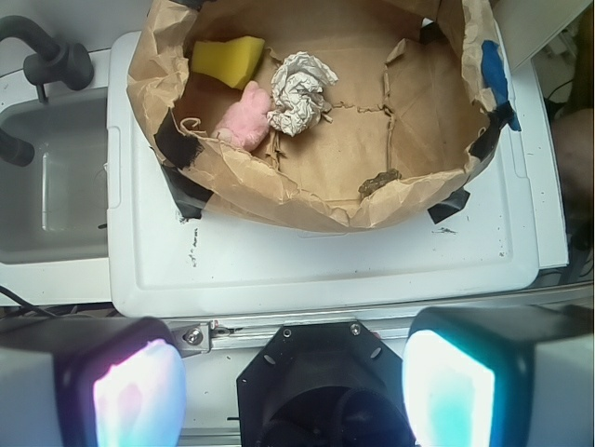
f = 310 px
Q1. Along the viewing direction, how far away is the spot at (68, 184) (millimeters)? Digits only.
A1. 359

Q2. Along the viewing direction, how far away is the spot at (238, 191) (millimeters)? Digits only.
A2. 176

Q3. Along the viewing direction, how far away is the spot at (46, 15) (millimeters)? Digits only.
A3. 263

Q4. Along the viewing direction, how far away is the spot at (413, 264) (millimeters)? Digits only.
A4. 278

Q5. Along the viewing direction, how far away is the spot at (293, 421) (millimeters)? Digits only.
A5. 200

Q6. Along the viewing direction, how far away is the spot at (83, 206) (millimeters)? Digits only.
A6. 355

